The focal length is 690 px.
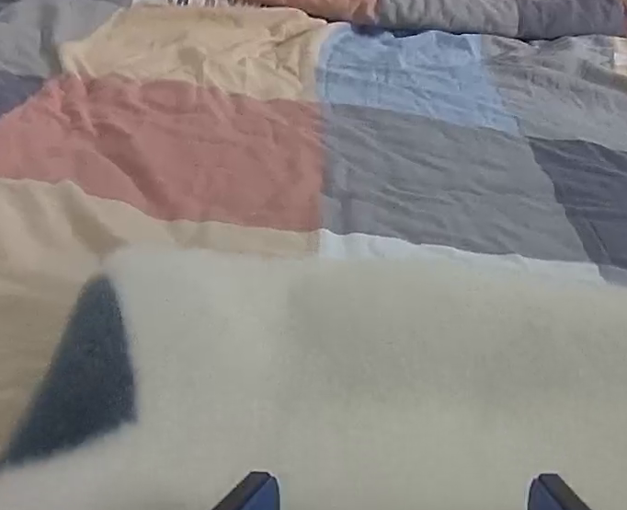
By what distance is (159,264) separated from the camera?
267 mm

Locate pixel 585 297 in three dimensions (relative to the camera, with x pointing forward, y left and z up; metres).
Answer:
(0.255, -0.105, -0.015)

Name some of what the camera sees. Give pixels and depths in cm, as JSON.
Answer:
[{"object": "patchwork duvet", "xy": [407, 156], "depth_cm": 50.5}, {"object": "cream fleece garment", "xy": [497, 414], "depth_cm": 21.0}]

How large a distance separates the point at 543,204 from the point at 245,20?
1.263 ft

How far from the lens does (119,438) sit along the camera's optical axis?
0.199 meters

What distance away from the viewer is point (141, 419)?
20.6 centimetres

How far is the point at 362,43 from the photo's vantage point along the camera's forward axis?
0.701 m

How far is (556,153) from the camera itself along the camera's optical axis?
542 mm

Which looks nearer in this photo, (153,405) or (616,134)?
(153,405)

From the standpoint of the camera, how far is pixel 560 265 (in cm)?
40.1

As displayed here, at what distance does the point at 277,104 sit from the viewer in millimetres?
554

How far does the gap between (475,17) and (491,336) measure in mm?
607

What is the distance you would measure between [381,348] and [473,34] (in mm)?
607

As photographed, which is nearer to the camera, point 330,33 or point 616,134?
point 616,134

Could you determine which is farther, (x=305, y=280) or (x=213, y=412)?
(x=305, y=280)

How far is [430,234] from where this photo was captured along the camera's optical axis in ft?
1.387

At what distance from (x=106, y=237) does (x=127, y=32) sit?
35.2 centimetres

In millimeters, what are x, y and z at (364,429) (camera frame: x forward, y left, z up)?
(206, -15, -53)
